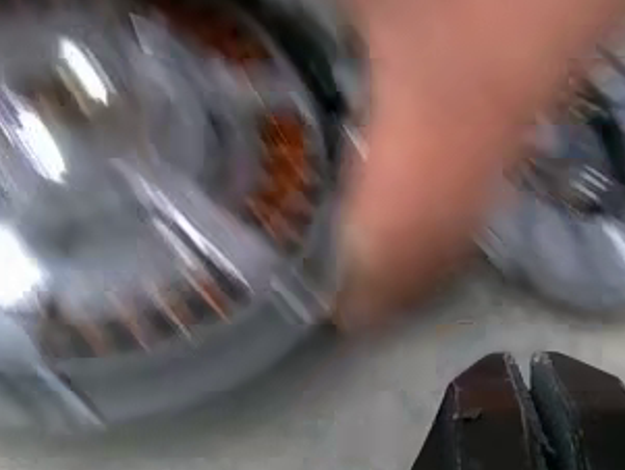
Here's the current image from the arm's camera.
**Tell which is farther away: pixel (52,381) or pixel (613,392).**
pixel (52,381)

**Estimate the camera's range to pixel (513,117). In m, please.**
0.098

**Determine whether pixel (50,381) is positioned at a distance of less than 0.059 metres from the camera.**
Nope.

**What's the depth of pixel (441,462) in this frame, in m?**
0.068

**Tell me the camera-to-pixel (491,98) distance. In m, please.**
0.096

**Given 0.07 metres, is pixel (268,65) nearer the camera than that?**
Nope.

